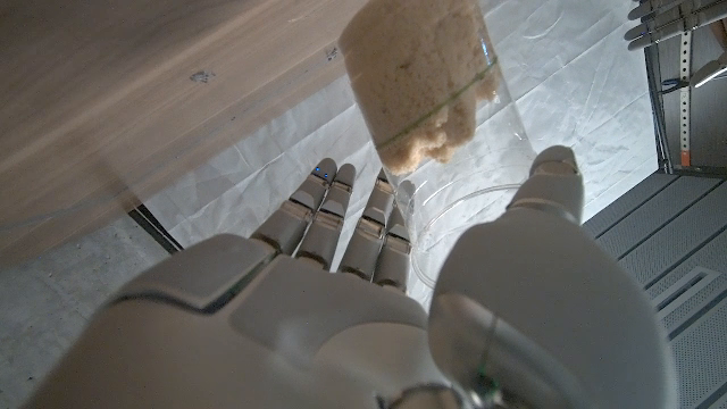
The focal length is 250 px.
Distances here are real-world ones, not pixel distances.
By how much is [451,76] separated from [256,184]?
69.3cm

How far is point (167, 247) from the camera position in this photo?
0.690 meters

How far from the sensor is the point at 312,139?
697 millimetres

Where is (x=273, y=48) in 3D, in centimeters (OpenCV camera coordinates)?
(-9.5, -15.4, 25.5)

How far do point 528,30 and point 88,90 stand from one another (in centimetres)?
98.0

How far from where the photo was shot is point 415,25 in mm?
89

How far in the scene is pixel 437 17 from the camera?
88 millimetres

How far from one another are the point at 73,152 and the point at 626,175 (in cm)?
143.1

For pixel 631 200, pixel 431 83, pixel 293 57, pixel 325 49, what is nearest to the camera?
pixel 431 83

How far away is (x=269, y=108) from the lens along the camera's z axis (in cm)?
50.6

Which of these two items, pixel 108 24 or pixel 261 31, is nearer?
pixel 108 24

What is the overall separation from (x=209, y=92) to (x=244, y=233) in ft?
1.719

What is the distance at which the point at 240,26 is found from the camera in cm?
18.6

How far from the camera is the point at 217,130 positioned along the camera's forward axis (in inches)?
16.68

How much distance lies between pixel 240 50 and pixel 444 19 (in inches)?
7.90

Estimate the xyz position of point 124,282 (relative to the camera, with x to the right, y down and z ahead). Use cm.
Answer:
(-58.6, 15.3, 60.9)

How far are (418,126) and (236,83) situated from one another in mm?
271

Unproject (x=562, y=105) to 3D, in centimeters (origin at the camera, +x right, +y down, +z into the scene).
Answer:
(63.9, -32.9, 82.8)

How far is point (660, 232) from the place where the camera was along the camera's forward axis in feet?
5.069

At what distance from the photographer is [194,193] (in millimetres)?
671

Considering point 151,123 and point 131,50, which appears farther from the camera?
point 151,123

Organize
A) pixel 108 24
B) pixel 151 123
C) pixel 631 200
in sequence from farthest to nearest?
1. pixel 631 200
2. pixel 151 123
3. pixel 108 24

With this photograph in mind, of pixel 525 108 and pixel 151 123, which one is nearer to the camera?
pixel 151 123
